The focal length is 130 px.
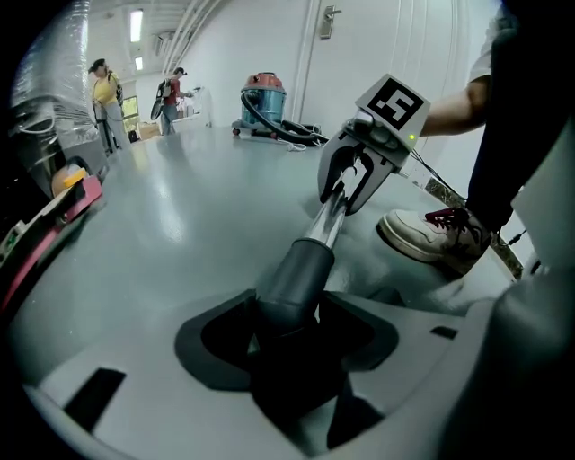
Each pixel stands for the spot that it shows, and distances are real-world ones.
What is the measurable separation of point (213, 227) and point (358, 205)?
0.698 feet

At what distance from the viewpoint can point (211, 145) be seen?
0.591 meters

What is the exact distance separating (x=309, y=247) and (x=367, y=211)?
0.255 metres

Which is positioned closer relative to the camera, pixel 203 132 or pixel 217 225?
pixel 217 225

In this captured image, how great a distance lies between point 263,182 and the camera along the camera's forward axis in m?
0.311

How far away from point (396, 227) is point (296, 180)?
0.838ft

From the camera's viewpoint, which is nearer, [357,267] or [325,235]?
[325,235]

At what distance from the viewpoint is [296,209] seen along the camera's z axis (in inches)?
9.69

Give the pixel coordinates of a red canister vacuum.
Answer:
(264, 94)

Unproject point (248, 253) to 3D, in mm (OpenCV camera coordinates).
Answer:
(-48, 33, 164)

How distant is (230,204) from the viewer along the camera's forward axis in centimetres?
23.3

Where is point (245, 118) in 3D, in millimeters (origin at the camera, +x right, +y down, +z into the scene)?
(-300, -790, 800)

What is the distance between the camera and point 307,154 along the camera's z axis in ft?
1.927

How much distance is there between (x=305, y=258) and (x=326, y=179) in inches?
5.73

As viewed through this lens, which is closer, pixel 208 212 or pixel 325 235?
pixel 325 235

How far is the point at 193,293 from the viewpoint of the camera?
116 millimetres

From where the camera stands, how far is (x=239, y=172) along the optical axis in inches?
13.70

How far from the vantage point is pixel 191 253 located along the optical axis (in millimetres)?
149
